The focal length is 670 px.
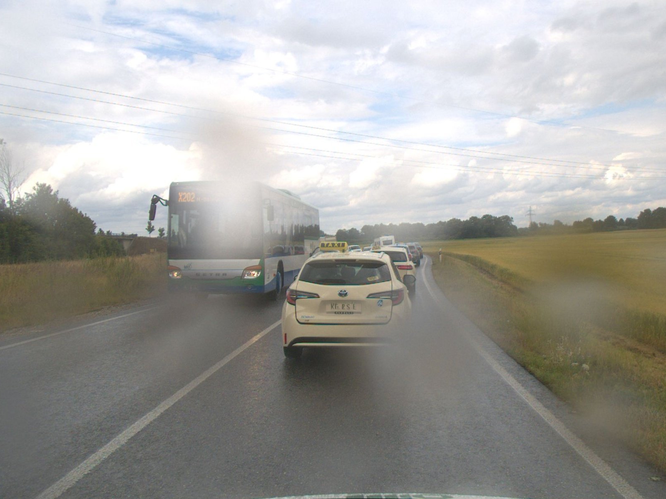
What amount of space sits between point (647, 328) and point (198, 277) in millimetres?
11225

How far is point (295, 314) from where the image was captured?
8355 mm

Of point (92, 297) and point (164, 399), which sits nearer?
point (164, 399)

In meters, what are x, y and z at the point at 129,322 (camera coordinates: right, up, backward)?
(-4.17, -1.42, -14.02)

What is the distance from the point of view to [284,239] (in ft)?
75.0

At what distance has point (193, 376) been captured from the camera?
26.5ft

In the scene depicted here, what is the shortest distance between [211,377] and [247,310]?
876 cm

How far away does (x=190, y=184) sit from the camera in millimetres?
18122

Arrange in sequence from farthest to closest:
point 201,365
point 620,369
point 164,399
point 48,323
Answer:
point 48,323 > point 201,365 > point 620,369 > point 164,399

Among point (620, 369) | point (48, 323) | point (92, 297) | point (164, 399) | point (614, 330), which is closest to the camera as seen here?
point (164, 399)

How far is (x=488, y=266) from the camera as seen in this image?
47.2m

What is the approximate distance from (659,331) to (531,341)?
19.4 ft

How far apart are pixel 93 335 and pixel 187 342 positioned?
192 centimetres

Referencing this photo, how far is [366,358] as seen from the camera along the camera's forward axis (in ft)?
29.4

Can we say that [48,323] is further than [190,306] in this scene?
No

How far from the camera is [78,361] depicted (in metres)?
9.16

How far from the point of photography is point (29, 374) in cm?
837

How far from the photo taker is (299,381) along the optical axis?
8189 millimetres

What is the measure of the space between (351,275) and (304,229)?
1747 centimetres

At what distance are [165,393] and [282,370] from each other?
5.61ft

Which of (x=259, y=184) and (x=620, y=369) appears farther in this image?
(x=259, y=184)

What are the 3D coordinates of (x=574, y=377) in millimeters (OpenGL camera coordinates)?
(2826, -1430, -7757)

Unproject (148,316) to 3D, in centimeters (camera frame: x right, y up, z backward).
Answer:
(-402, -140, -1490)
